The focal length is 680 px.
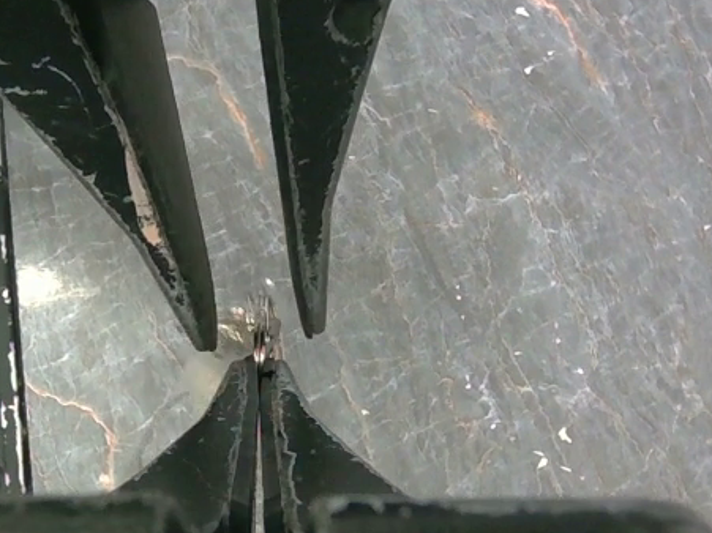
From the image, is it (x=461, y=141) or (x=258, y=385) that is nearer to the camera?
(x=258, y=385)

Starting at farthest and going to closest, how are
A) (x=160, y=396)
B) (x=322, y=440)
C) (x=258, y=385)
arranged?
1. (x=160, y=396)
2. (x=258, y=385)
3. (x=322, y=440)

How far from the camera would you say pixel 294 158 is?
11.5cm

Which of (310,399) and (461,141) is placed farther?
(461,141)

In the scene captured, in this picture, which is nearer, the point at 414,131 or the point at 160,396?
the point at 160,396

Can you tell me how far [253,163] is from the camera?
46.1 cm

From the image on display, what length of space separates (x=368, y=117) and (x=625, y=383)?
260 mm

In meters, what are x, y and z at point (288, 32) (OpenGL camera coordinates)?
(-0.010, 0.032, -0.095)

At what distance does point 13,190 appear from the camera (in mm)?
414

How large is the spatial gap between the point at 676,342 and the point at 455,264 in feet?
0.570

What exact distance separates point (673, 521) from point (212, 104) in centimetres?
45.7

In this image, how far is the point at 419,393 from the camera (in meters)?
0.460

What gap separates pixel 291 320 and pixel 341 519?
1.363 ft

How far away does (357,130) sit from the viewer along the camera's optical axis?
48.7 centimetres

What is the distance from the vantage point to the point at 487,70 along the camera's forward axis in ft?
1.718

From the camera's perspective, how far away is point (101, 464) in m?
0.396

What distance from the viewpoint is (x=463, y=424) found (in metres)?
0.463

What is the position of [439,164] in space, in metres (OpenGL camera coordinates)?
(0.057, 0.071, -0.498)

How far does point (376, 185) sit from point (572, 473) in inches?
9.34

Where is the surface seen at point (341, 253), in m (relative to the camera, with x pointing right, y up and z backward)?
(-0.011, 0.009, -0.465)

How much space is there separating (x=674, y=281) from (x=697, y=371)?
6.6cm

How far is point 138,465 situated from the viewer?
40.2cm

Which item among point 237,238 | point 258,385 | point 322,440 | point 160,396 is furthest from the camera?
point 237,238
